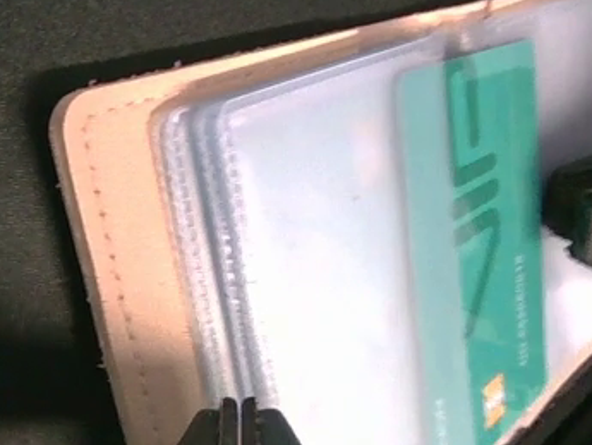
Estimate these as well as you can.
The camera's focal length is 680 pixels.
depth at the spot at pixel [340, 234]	108 millimetres
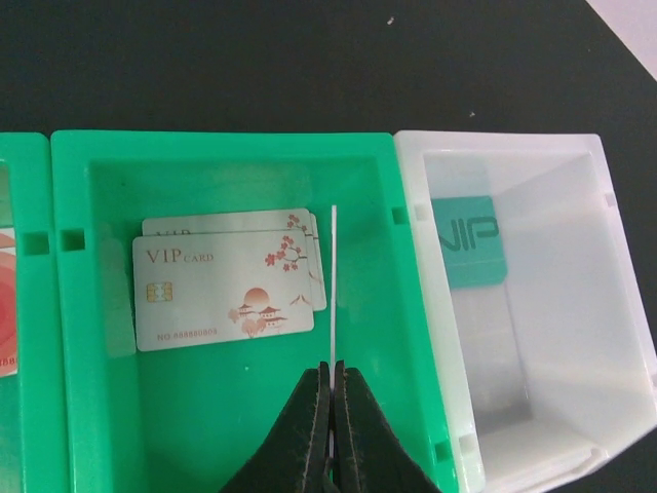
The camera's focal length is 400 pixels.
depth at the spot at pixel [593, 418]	213 millimetres
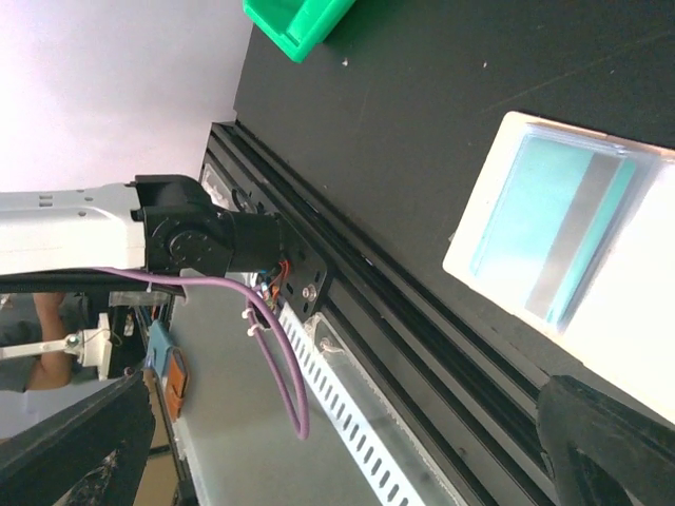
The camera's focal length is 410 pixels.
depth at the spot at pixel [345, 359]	355 millimetres
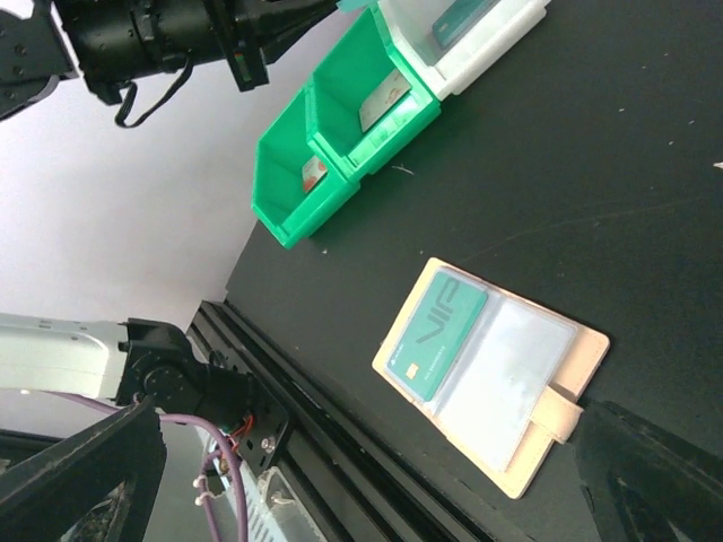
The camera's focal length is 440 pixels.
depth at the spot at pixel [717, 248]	218 millimetres
